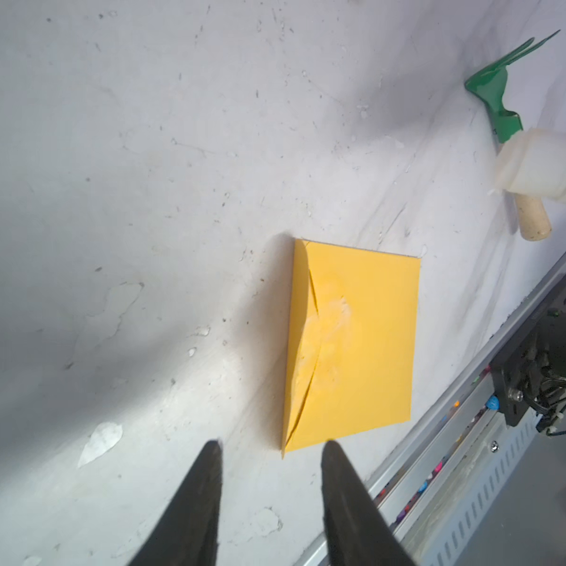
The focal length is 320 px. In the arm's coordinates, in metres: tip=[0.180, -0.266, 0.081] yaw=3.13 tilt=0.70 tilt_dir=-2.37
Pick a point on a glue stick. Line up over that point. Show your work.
Glue stick: at (565, 171)
Spot straight below the gripper: (204, 392)
Offset right in the picture ≈ 0.109 m
Offset up in the picture ≈ 0.089 m
Picture right, in the arm's axes = (cos(yaw), sin(yaw)) = (cos(3.13), sin(3.13)) = (-1.000, 0.012)
Picture up, in the arm's axes = (-sin(yaw), cos(yaw)) = (-0.012, -1.000)
Move = offset right × picture right + offset up × picture up = 0.109 × (-1.000, 0.012) + 0.089 × (-0.012, -1.000) = (-0.110, -0.088) m
Target = tip + move = (0.180, -0.266) + (-0.110, -0.088) = (0.070, -0.354) m
Length of the move = √((-0.110)² + (-0.088)²) = 0.141 m
Lined up already (within 0.02 m)? 0.141 ≥ 0.02, so no
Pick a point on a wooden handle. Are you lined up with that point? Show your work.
Wooden handle: at (533, 219)
Spot straight below the gripper: (204, 392)
Offset right in the picture ≈ 0.293 m
Offset up in the picture ≈ 0.101 m
Picture right, in the arm's axes = (cos(yaw), sin(yaw)) = (cos(3.13), sin(3.13)) = (-1.000, 0.012)
Picture up, in the arm's axes = (-sin(yaw), cos(yaw)) = (-0.012, -1.000)
Move = offset right × picture right + offset up × picture up = 0.293 × (-1.000, 0.012) + 0.101 × (-0.012, -1.000) = (-0.294, -0.097) m
Target = tip + move = (0.180, -0.266) + (-0.294, -0.097) = (-0.114, -0.363) m
Length of the move = √((-0.294)² + (-0.097)²) = 0.310 m
Lined up (within 0.02 m)? 0.310 ≥ 0.02, so no
